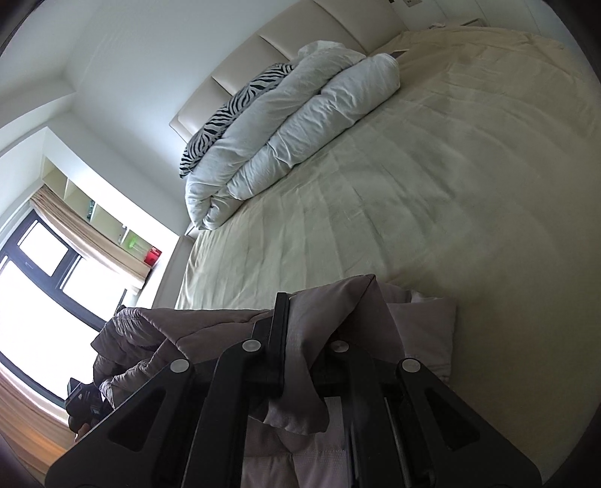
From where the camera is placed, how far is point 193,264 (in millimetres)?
888

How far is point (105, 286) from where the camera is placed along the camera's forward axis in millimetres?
1769

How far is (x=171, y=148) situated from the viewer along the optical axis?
1.608 m

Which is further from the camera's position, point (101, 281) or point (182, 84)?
point (101, 281)

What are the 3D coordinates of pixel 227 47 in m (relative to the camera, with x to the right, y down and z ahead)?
(-0.461, -1.296, 1.109)

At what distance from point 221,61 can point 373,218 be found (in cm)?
157.1

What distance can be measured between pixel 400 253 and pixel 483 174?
0.175m

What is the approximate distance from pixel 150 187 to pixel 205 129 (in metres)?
1.455

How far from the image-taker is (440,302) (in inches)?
8.04

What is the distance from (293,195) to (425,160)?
361 mm

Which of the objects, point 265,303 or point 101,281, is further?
point 101,281

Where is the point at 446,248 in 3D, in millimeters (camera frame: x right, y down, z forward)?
(183, 11, 240)

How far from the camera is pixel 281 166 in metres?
0.697

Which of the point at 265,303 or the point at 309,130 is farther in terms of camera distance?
the point at 309,130

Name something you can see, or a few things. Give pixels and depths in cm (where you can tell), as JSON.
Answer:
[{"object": "bright window", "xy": [33, 285]}, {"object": "jacket", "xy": [210, 333]}, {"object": "bed", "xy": [413, 187], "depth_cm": 33.3}]

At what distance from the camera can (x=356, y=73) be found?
0.502 m

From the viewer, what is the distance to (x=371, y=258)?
32.3cm

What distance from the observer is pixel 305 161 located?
0.699 metres
